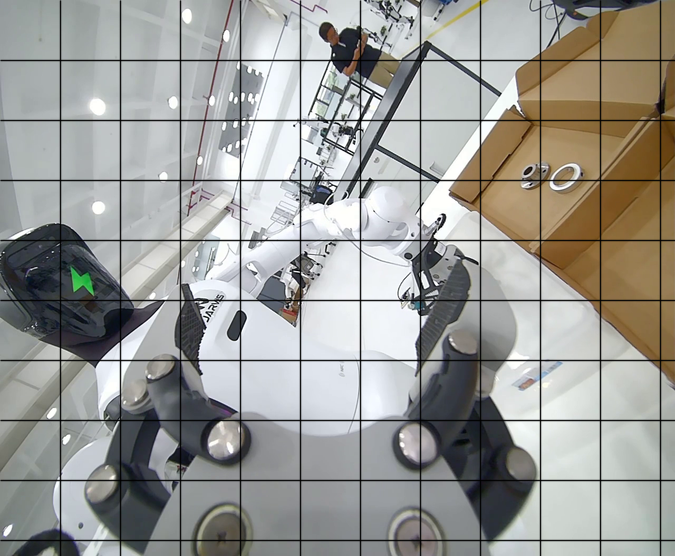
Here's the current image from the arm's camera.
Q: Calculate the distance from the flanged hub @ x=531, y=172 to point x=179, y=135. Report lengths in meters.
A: 6.98 m.
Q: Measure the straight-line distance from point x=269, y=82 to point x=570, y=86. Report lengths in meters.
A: 7.19 m.
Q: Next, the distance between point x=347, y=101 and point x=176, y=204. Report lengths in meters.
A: 4.81 m.
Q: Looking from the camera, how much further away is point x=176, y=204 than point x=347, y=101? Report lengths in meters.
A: 0.90 m.
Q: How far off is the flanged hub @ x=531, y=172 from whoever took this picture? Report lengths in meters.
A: 0.45 m.
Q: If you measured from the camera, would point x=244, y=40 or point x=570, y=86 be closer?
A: Point x=570, y=86.
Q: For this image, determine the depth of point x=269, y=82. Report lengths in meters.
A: 5.96 m.
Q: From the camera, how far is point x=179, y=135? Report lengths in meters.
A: 5.66 m.
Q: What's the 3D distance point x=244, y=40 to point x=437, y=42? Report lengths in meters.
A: 4.68 m.
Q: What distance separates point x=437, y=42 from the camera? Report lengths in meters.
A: 3.46 m.
